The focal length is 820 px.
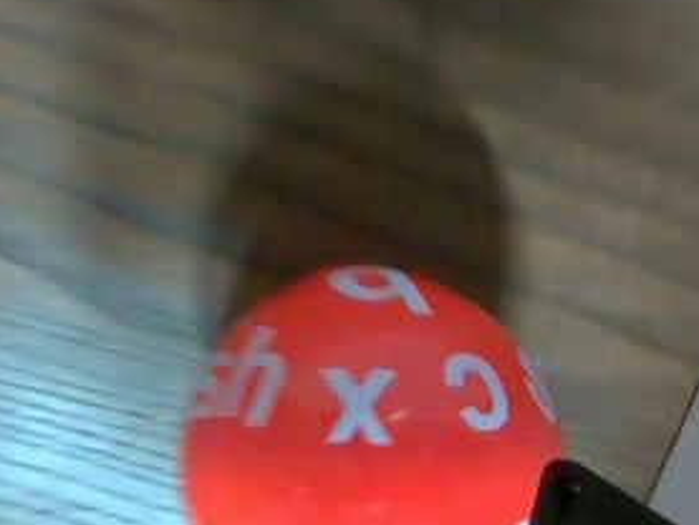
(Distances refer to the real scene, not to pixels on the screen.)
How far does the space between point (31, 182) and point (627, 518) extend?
0.122 m

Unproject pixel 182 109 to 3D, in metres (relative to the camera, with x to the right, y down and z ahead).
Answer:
(-0.033, -0.031, 0.160)

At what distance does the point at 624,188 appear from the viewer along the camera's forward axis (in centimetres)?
17.8

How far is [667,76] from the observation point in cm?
17.5

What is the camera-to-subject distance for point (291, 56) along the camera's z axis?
0.162 meters

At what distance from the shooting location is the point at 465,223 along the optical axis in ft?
0.570

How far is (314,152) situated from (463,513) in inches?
3.05

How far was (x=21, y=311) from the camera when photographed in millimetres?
162

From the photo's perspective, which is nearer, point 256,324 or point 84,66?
point 256,324

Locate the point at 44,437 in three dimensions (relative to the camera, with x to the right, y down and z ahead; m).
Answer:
(-0.065, 0.038, 0.168)

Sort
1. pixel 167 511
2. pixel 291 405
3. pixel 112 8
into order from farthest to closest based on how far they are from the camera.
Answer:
pixel 167 511 > pixel 112 8 > pixel 291 405

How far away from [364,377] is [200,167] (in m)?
0.064

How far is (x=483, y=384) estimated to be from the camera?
12.5 centimetres

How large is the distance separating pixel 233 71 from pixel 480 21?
5.0cm

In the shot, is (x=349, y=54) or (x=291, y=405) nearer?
(x=291, y=405)

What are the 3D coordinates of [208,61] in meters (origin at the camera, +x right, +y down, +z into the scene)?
(-0.028, -0.040, 0.159)

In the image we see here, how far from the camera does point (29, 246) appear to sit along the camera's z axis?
0.160m

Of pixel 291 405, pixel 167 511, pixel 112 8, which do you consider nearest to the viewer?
pixel 291 405

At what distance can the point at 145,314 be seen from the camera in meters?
0.167

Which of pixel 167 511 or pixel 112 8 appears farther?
pixel 167 511

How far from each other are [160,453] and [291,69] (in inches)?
3.34

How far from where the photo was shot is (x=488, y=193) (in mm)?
173

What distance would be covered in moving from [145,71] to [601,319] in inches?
4.21
